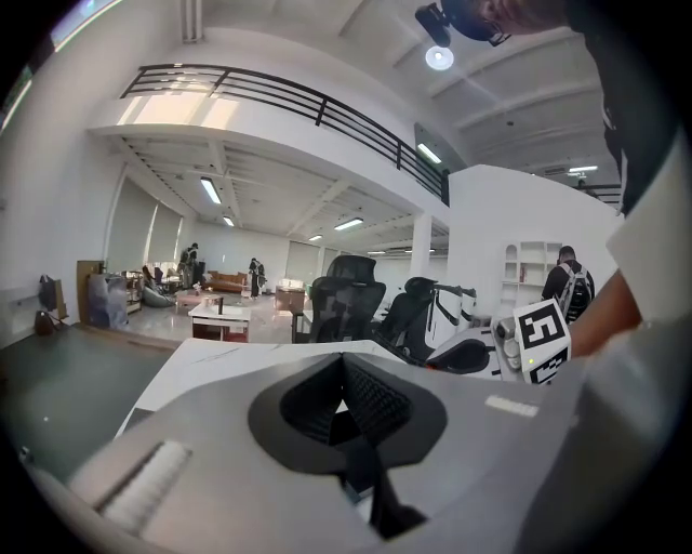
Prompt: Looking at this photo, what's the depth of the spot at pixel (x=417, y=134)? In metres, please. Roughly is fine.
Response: 3.4

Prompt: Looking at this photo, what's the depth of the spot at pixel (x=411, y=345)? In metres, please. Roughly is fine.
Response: 2.1

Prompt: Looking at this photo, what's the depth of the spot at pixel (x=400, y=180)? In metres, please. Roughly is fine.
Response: 2.3

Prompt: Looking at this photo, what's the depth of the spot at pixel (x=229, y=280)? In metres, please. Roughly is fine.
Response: 5.0

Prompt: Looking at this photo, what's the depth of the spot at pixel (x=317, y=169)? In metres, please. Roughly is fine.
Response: 2.3

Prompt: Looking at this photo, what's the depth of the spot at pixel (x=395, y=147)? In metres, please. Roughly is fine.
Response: 2.5

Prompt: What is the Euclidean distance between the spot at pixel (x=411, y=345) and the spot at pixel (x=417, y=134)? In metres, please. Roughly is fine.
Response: 5.1

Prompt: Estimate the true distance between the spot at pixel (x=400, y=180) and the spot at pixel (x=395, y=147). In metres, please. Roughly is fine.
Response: 0.9

